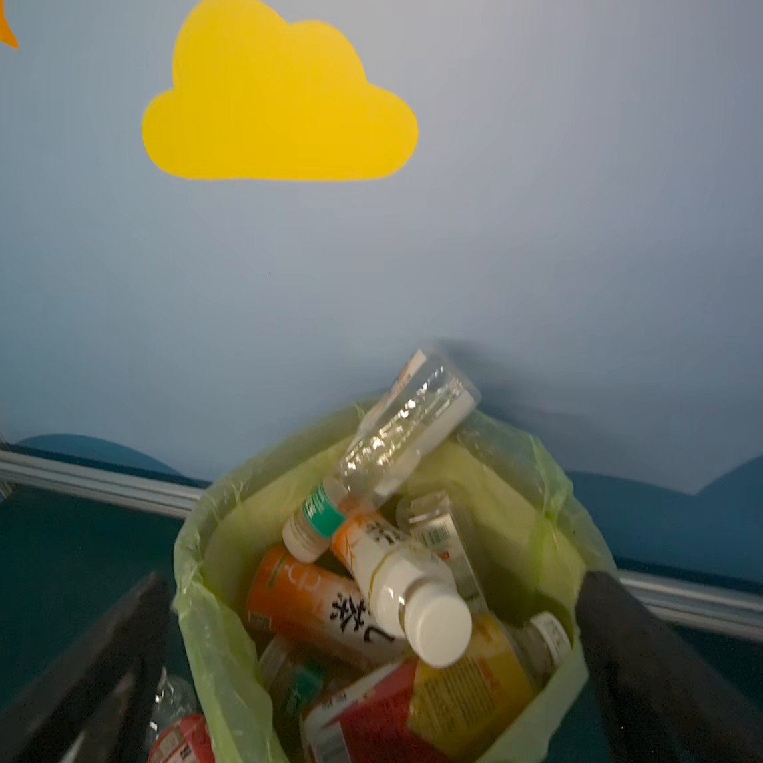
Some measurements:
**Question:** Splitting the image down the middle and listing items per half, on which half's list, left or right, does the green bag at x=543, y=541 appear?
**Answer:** Right

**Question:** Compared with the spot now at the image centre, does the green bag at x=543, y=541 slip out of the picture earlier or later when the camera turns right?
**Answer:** Later

